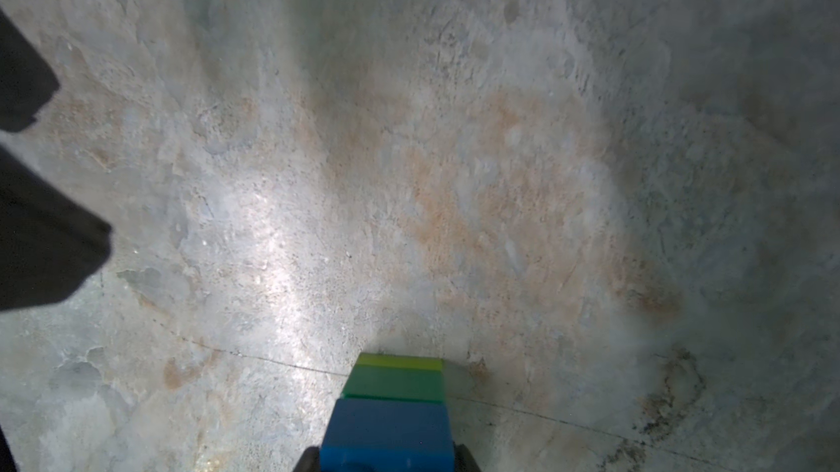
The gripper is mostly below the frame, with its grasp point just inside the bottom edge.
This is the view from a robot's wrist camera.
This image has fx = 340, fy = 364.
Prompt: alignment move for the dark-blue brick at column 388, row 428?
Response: right 0.2cm and up 1.2cm

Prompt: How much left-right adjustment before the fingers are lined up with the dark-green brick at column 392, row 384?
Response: right 0.4cm

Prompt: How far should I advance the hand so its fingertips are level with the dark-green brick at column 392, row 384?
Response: around 2.0cm

